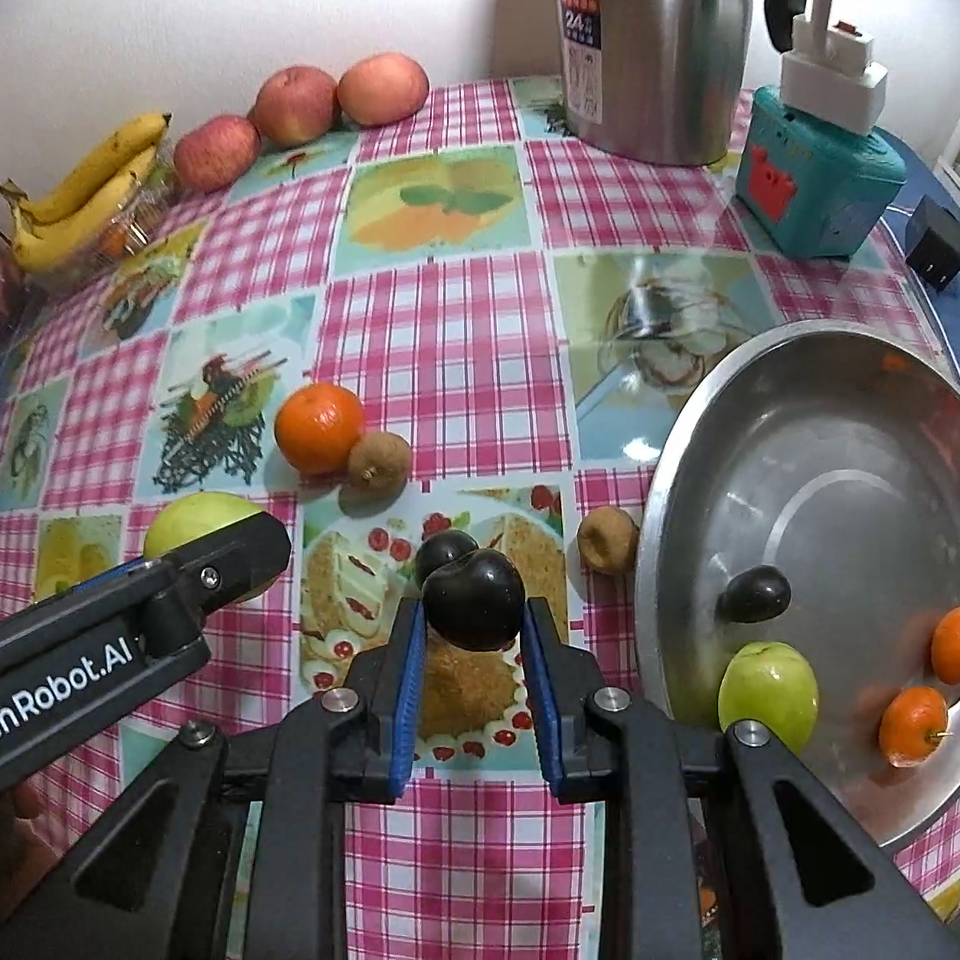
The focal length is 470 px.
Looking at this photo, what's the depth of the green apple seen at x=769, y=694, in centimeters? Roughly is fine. 12 cm
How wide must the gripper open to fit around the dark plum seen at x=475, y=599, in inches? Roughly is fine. 1 in
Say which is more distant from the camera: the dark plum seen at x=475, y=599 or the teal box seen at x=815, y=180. the teal box
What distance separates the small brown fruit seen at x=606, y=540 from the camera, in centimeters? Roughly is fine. 16 cm
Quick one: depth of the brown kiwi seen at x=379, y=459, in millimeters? 177 mm
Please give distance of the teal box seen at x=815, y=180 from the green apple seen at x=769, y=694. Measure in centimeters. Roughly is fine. 23 cm
